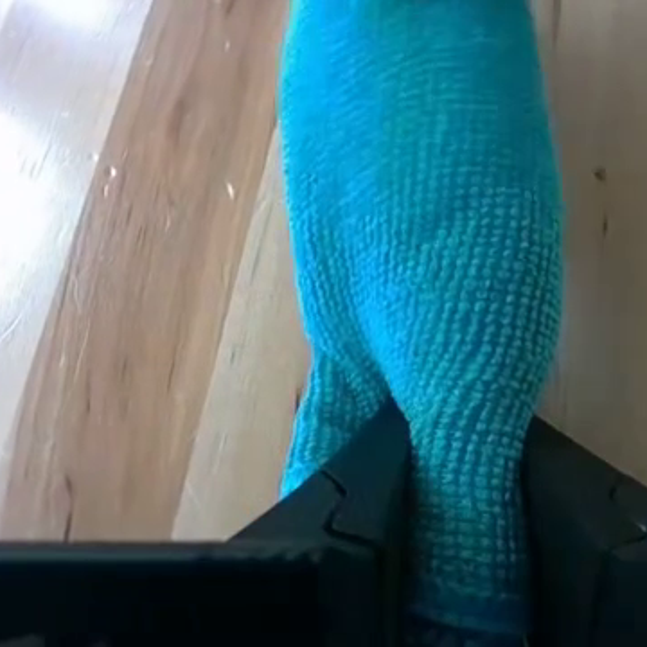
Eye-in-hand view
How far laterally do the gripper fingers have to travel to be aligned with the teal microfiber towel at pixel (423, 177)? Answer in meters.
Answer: left 0.008m
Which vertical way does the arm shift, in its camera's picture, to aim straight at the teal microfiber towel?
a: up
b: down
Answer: a
